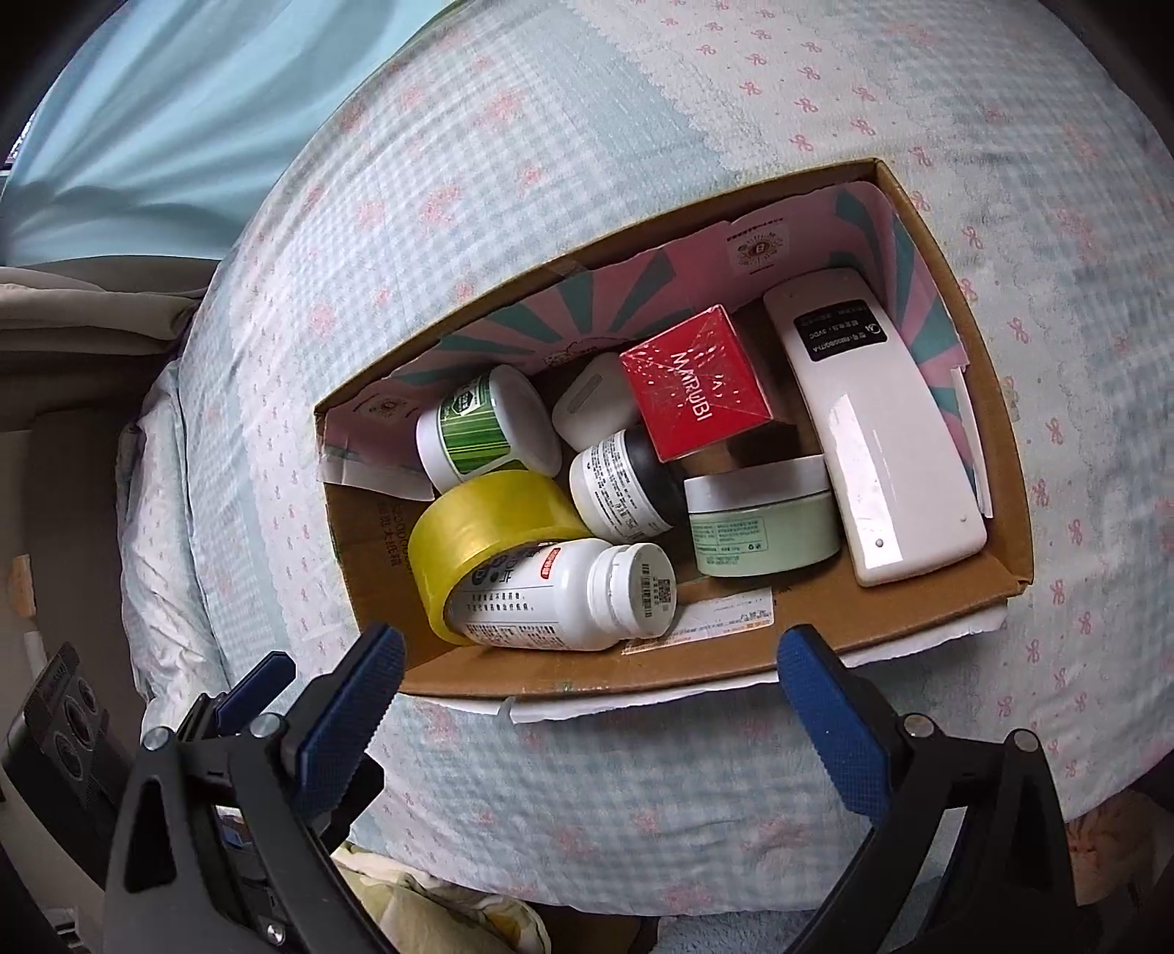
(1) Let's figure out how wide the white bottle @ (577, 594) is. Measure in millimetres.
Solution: Maybe 46 millimetres.
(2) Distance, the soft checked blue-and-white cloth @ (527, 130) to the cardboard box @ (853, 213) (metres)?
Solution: roughly 0.265 metres
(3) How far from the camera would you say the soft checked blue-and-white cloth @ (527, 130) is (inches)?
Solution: Roughly 10.3 inches.
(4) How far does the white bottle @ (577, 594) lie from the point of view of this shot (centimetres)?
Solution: I'd estimate 17.7 centimetres.
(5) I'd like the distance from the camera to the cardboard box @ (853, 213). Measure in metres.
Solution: About 0.135 metres.
